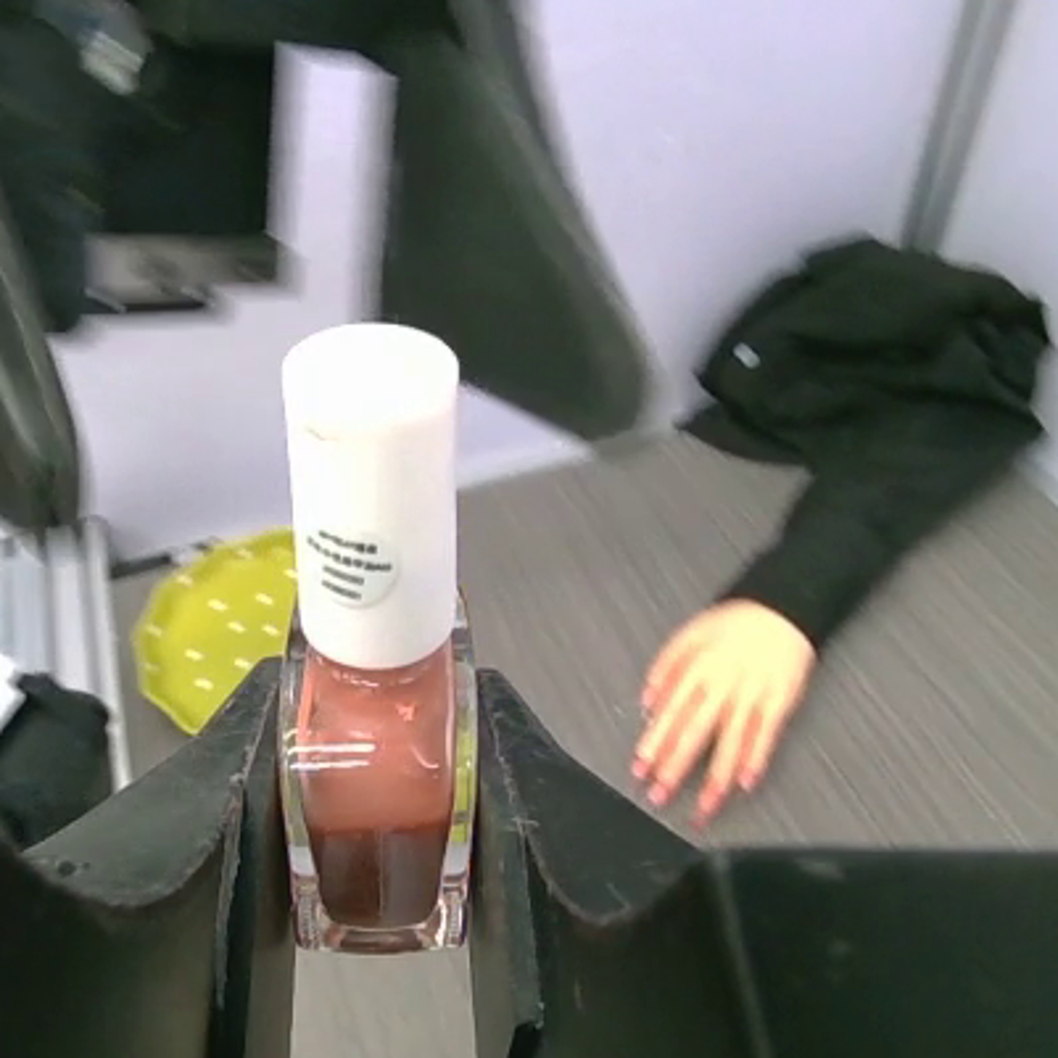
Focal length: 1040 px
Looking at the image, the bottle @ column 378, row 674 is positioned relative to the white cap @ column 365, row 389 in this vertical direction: down.
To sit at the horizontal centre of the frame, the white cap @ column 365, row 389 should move right.
